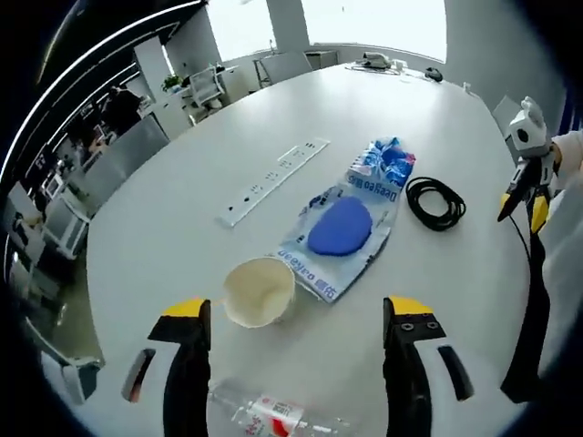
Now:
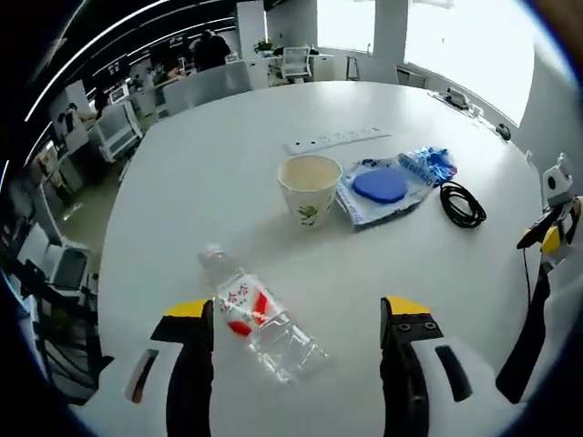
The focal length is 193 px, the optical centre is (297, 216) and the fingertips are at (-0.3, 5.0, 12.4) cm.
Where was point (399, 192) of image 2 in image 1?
[364, 230]
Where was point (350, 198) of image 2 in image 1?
[312, 268]
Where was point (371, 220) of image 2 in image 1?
[345, 287]
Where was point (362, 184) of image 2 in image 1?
[319, 241]
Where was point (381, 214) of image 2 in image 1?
[353, 273]
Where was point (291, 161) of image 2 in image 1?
[232, 274]
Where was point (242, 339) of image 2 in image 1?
out of view
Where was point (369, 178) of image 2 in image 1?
[325, 228]
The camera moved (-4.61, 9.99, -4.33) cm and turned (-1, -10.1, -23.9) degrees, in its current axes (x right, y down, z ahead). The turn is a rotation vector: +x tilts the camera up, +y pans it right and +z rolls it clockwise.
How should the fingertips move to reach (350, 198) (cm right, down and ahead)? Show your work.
Match in image 1: (312, 268)
Lens distortion: small
Corrected for the turn = (312, 268) rotated by (1, 10.1, 23.9) degrees = (324, 274)
Parallax in y = 274 - 198 = 76 px
Pixels from centre = 274 - 216 = 58 px
Depth = (focal length * move down - pixels from centre * move ahead) / parallax = (193 * 9.99 - 58 * (-4.33)) / 76 = (1928.07 - (-251.14)) / 76 = 2179.21 / 76 = 28.7 cm
Right of the camera ≈ 8.1 cm
Down from the camera ≈ -2.6 cm
Offset = (right, down, depth) - fingertips = (8.1, -2.6, 28.7) - (-0.3, 5.0, 12.4) = (8.4, -7.6, 16.3) cm
Would closing now pinch that exact spot? no
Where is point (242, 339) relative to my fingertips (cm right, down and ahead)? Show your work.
Match in image 1: out of view, so can't triangulate
Depth ≈ 13.4 cm
Right of the camera ≈ -4.6 cm
Down from the camera ≈ 10.4 cm
Offset = (right, down, depth) - fingertips = (-4.6, 10.4, 13.4) - (-0.3, 5.0, 12.4) = (-4.3, 5.4, 1.0) cm
Would closing now pinch that exact spot? no
